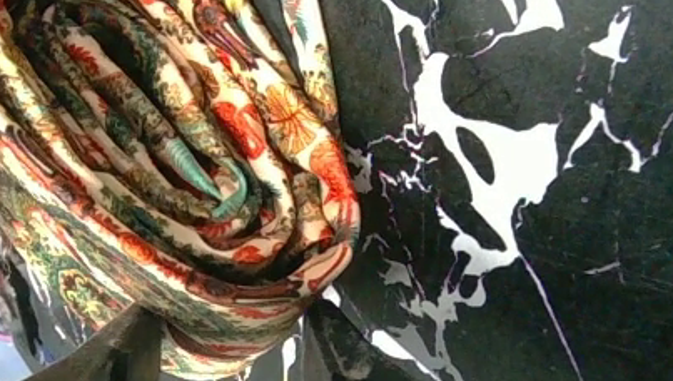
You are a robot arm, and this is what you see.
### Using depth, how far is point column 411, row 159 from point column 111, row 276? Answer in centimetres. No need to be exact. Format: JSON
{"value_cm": 6}

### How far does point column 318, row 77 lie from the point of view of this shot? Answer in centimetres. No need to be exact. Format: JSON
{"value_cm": 14}

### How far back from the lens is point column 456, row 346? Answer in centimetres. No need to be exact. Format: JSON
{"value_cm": 14}

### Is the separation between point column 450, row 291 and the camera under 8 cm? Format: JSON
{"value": false}

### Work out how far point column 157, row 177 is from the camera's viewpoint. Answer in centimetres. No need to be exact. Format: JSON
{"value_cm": 13}

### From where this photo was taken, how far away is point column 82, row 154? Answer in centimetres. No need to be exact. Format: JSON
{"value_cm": 12}

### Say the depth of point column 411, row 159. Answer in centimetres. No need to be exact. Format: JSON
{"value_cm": 13}

